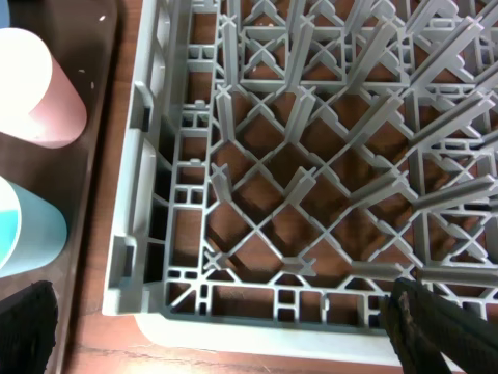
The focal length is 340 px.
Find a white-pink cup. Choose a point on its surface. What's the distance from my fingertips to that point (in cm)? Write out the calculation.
Where the fingertips would meet: at (214, 309), depth ≈ 9.5 cm
White-pink cup: at (15, 95), depth ≈ 26.0 cm
Forward = object depth − fingertip depth = 26.0 − 9.5 = 16.5 cm
Right of the fingertips ≈ -15.6 cm
Down from the fingertips ≈ -10.5 cm
Total distance = √(forward² + right² + down²) = √(16.5² + (-15.6)² + (-10.5)²) = 25.0 cm
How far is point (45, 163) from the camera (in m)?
0.313
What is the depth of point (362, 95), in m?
0.292
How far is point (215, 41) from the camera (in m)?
0.313
